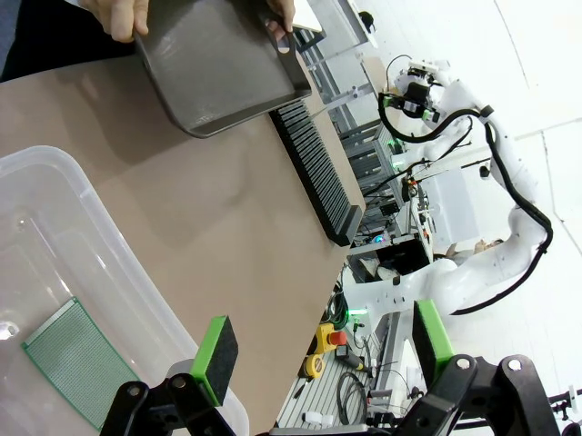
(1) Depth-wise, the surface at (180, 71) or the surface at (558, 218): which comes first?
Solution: the surface at (180, 71)
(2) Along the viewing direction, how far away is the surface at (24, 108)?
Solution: 254 mm
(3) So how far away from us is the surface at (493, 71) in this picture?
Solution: 3191 mm
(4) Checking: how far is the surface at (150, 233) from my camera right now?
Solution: 380 mm
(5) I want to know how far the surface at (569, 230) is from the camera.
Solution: 3198 mm
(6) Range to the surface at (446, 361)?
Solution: 90 mm
